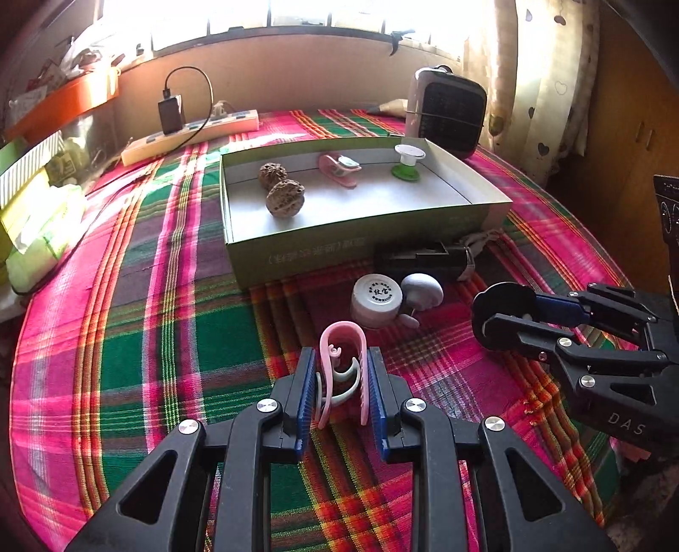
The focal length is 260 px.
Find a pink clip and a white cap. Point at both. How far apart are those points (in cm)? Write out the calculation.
Pink clip: pixel (338, 332), depth ≈ 12.1 cm
White cap: pixel (378, 296), depth ≈ 13.5 cm
Gap in the image plane ≈ 2.6 cm
Depth gap = 13.5 - 12.1 = 1.4 cm
Total distance = sqrt(gap in the image plane^2 + depth gap^2) = sqrt(2.6^2 + 1.4^2) = 3.0 cm
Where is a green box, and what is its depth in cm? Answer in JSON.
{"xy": [451, 209], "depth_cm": 16.9}
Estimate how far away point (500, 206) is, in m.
0.19
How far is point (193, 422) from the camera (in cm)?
6.5
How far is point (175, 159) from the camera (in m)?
0.29
